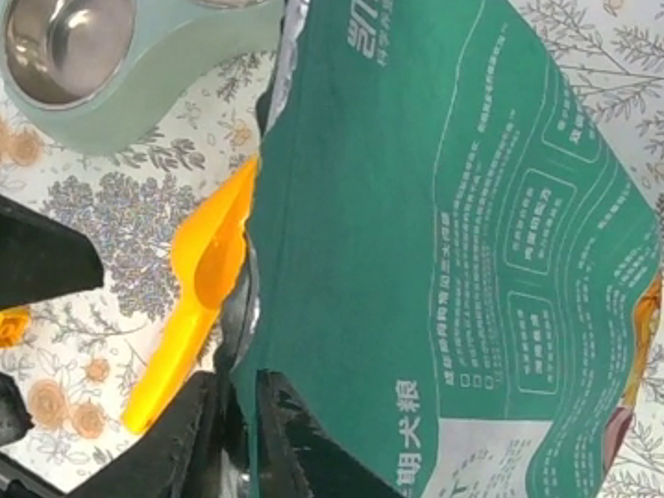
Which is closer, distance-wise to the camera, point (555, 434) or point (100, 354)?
point (555, 434)

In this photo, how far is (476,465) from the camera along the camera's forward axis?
0.231 metres

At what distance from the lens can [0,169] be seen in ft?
2.056

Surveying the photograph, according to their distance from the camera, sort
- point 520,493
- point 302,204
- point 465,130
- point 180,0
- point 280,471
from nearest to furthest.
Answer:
point 280,471 → point 302,204 → point 465,130 → point 520,493 → point 180,0

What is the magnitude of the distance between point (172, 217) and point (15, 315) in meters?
0.148

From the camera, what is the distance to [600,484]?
0.310 metres

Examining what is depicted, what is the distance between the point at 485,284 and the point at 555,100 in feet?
0.197

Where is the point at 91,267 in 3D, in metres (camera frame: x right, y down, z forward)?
(-0.058, 0.004, 0.187)

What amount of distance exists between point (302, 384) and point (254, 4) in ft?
1.249

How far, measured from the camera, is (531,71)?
244 mm

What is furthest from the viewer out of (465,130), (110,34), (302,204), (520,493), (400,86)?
(110,34)

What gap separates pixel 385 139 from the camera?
0.207 meters

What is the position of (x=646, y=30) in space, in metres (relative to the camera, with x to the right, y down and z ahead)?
(0.175, -0.122, 0.477)

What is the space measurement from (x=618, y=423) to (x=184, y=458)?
0.258 meters

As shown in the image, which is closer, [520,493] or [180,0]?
[520,493]

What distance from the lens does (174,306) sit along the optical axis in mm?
564

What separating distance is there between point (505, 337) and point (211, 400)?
0.136m

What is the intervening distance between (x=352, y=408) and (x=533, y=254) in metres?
0.103

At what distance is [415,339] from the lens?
0.211 meters

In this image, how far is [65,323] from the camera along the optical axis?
595 millimetres

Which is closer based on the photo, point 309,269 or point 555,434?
point 309,269

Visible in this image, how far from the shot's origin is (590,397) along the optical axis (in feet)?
0.934

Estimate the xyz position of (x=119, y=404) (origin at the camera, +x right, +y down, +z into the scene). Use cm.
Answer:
(-15.8, 11.5, 57.5)
